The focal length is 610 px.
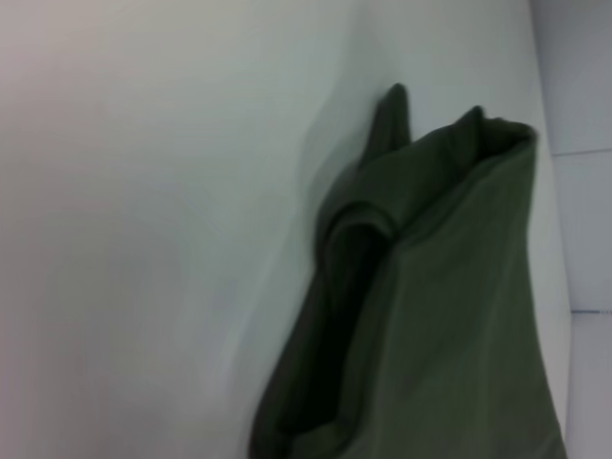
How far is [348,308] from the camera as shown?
9.17 inches

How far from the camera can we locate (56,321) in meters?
0.13

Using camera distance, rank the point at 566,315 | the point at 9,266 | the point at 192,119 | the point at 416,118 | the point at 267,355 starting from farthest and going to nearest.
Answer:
1. the point at 566,315
2. the point at 416,118
3. the point at 267,355
4. the point at 192,119
5. the point at 9,266

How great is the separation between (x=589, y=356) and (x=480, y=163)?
38.51 inches

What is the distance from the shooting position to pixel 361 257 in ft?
0.79

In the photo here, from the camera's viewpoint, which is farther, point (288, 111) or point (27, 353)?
point (288, 111)

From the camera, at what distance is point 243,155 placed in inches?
7.65

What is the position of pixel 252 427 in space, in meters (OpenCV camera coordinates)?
(-0.017, 0.062, 0.190)

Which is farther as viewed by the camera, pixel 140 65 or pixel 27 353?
pixel 140 65

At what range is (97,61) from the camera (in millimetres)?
141

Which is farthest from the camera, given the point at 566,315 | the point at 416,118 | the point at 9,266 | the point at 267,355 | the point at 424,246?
the point at 566,315

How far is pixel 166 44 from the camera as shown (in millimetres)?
163

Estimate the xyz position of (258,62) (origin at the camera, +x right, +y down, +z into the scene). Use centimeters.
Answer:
(-1.6, -5.6, 20.6)

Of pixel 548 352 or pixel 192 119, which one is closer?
pixel 192 119

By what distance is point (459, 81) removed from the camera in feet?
1.53

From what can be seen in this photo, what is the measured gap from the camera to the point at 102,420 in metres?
0.14

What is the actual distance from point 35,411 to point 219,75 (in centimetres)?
10.8

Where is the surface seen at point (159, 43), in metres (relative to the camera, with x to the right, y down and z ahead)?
(-0.038, -0.049, 0.161)

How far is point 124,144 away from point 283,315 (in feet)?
0.29

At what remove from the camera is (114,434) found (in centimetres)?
13.9

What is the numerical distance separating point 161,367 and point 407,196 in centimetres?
12.8

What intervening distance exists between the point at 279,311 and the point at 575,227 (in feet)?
3.21

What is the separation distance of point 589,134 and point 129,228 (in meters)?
0.95
